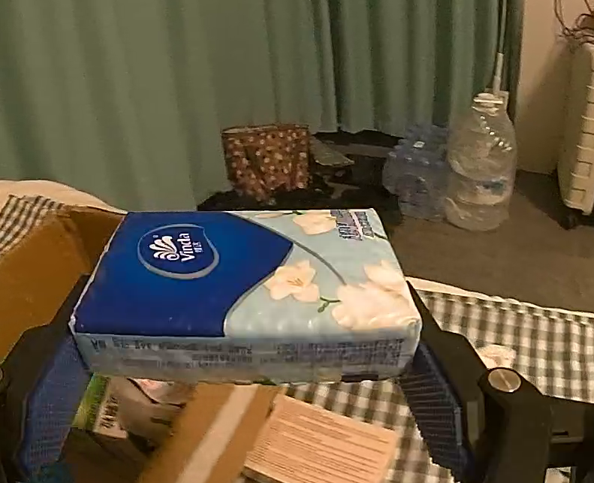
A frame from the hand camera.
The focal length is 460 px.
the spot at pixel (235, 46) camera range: 1.51 meters
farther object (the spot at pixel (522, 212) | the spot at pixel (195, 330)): the spot at pixel (522, 212)
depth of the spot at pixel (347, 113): 2.12 meters
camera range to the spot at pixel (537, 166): 1.83 meters
